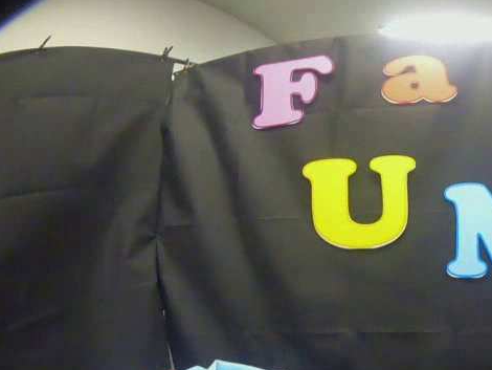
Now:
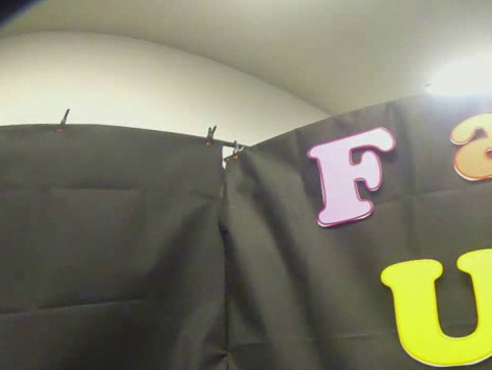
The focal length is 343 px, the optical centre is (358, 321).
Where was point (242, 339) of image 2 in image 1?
[171, 221]
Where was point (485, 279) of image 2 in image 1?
[392, 179]
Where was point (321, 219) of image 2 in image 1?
[256, 123]
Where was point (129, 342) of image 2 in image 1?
[73, 227]
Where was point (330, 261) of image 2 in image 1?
[259, 158]
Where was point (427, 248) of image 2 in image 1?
[346, 151]
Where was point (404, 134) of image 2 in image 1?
[343, 62]
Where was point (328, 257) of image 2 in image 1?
[258, 154]
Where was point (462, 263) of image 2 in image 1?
[373, 164]
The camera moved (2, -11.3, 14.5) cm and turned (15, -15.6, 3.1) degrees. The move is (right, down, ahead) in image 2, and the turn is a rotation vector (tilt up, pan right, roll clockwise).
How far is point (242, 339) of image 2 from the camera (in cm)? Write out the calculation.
Same point in image 1: (171, 221)
Lens distortion: too large to triangulate
Depth ≈ 95.6 cm
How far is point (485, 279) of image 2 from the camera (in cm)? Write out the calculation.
Same point in image 1: (392, 179)
Lens distortion: too large to triangulate
Depth ≈ 81.3 cm
